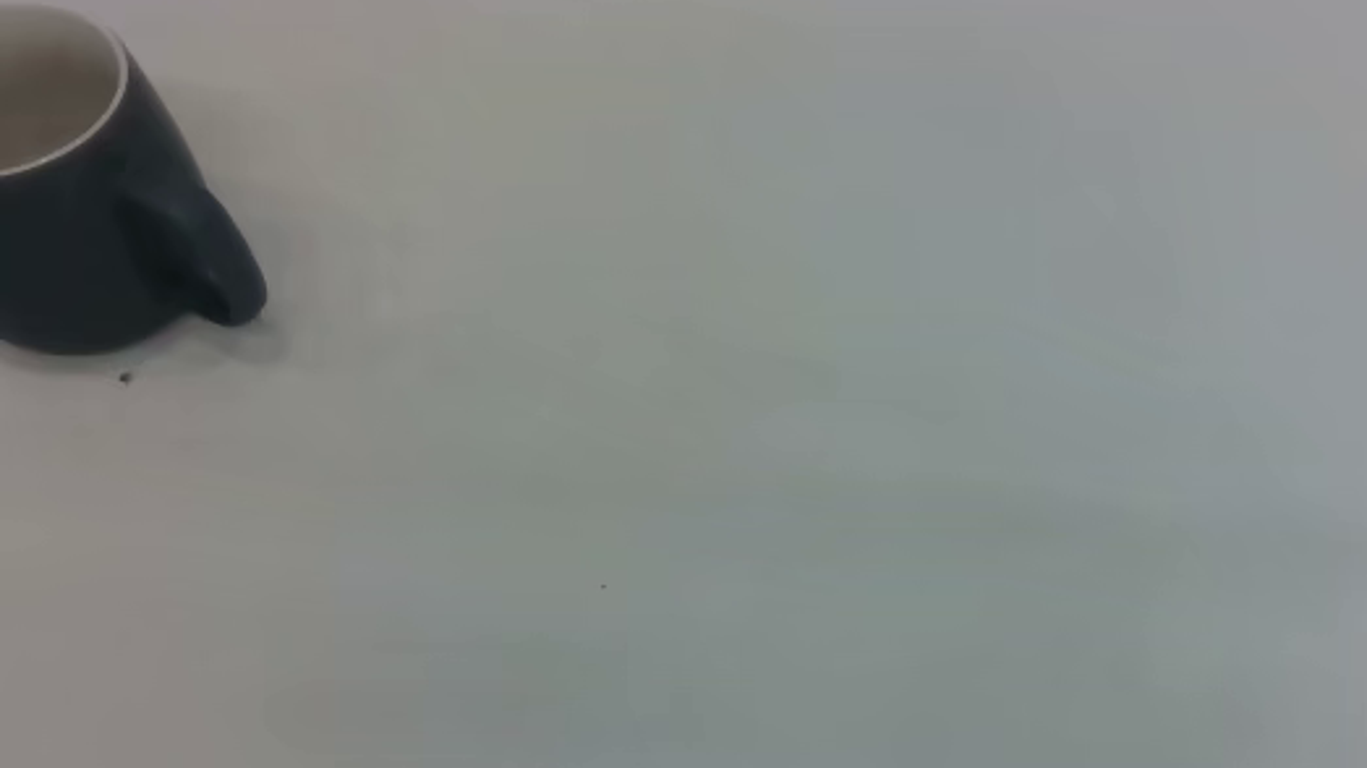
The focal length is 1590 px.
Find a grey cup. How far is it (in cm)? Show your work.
Pixel: (92, 184)
Opposite edges: (133, 56), (133, 346)
Apparent span = 346 - 56 = 290 px
Actual span: about 9.7 cm
Distance = focal length * actual span / apparent span = 1590 * 9.7 / 290 = 53.2 cm
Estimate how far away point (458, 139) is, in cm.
60.4
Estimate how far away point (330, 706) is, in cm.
49.5
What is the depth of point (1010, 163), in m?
0.61
